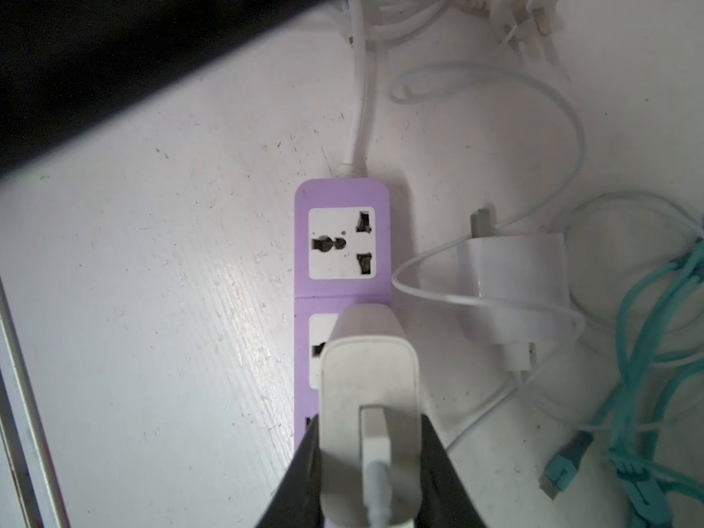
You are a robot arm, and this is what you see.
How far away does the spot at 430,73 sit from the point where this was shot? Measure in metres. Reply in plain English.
In camera coordinates, the spot at 430,73 has a depth of 0.181 metres.
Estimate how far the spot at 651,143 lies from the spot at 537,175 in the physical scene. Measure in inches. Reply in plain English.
The straight-line distance between the spot at 537,175 and the spot at 651,143 is 2.8 inches.
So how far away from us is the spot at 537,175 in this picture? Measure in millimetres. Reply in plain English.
Looking through the camera, the spot at 537,175 is about 172 millimetres away.
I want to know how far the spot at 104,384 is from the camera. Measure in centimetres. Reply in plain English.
The distance from the camera to the spot at 104,384 is 18.7 centimetres.
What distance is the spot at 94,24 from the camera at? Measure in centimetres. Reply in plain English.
The estimated depth of the spot at 94,24 from the camera is 19.8 centimetres.
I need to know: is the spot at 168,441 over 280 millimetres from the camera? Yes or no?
No
